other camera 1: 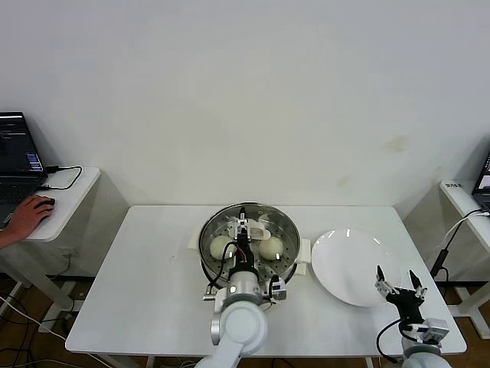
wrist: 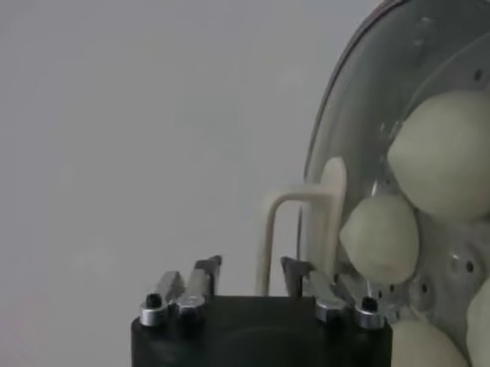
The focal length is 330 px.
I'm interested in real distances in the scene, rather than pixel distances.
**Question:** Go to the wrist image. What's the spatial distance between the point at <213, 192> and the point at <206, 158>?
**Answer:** approx 5.4 cm

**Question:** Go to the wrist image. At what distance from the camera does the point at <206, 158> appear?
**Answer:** About 50.7 cm.

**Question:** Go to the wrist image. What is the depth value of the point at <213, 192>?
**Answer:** Looks like 51.5 cm.

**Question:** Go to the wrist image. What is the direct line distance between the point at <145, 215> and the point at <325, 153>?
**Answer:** Looks like 32.3 cm.

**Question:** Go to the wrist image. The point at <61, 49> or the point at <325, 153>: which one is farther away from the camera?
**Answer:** The point at <61, 49>, I'd say.

